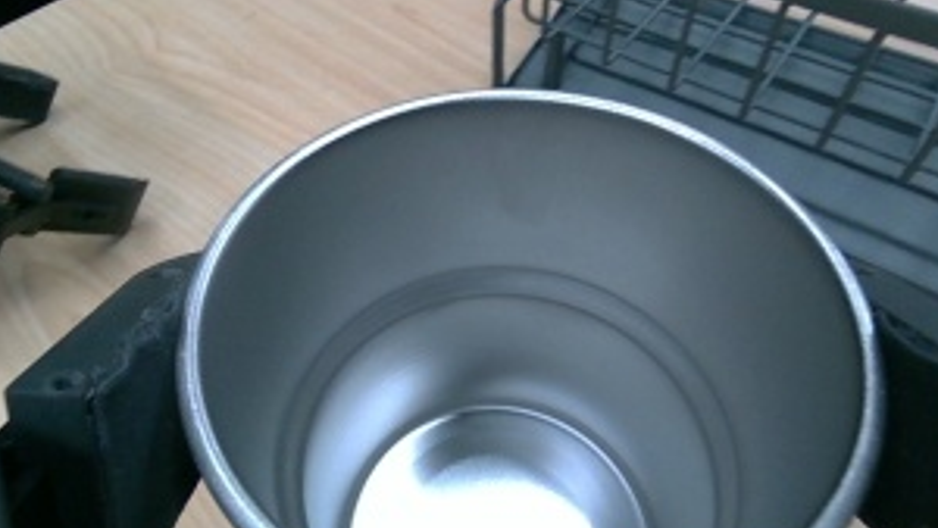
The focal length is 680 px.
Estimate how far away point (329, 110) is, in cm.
32.3
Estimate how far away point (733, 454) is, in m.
0.09
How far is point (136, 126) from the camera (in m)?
0.33
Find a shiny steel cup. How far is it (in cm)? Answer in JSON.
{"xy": [533, 385], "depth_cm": 12.9}
